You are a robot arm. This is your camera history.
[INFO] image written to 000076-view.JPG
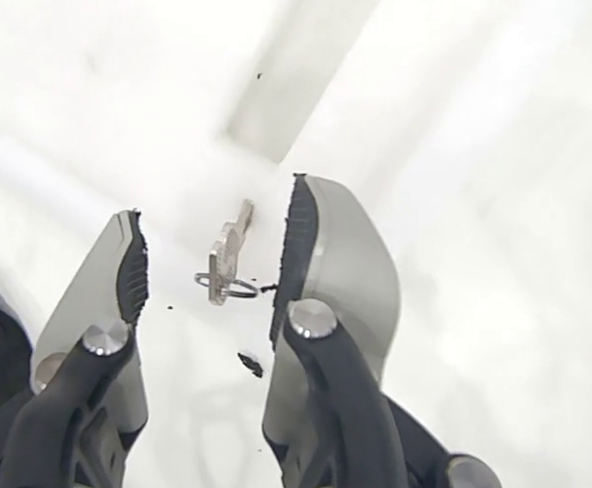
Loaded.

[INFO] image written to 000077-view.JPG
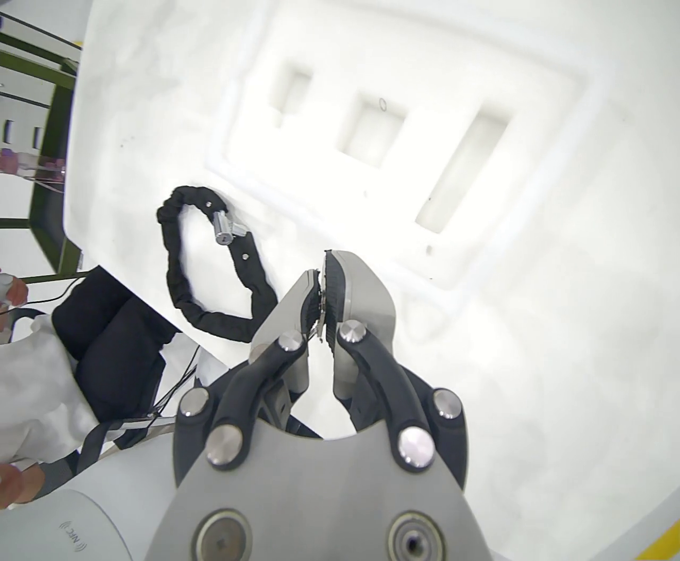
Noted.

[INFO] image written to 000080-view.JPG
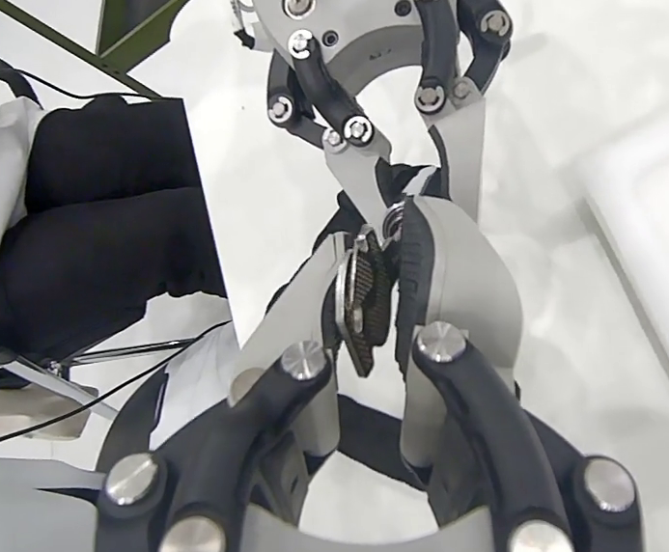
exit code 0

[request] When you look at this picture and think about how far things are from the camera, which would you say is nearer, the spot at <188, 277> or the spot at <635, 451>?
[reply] the spot at <635, 451>
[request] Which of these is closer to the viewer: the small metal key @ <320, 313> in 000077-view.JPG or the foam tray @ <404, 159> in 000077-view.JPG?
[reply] the small metal key
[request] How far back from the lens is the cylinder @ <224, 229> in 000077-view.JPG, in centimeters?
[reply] 28.9 cm
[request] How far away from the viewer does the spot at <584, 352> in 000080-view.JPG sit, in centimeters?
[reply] 22.6 cm
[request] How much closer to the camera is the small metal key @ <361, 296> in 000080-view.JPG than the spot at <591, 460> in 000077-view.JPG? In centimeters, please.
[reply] 9.4 cm
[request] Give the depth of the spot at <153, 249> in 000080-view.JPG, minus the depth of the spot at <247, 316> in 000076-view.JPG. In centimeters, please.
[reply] 39.0 cm
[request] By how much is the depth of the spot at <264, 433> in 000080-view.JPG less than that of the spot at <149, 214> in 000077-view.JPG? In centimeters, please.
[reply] 32.1 cm
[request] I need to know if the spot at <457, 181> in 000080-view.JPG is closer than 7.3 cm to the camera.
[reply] nope
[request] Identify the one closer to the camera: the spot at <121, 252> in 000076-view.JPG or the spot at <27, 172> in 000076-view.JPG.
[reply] the spot at <121, 252> in 000076-view.JPG
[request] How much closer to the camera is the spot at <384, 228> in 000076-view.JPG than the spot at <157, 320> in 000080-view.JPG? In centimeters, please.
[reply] 88.1 cm
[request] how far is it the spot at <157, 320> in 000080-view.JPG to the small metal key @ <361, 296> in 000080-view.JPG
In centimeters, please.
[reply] 100.4 cm
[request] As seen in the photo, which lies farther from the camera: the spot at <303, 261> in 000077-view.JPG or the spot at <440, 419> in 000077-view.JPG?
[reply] the spot at <303, 261> in 000077-view.JPG
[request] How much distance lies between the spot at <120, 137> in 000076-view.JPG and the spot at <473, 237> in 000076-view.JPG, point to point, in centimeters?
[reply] 12.7 cm
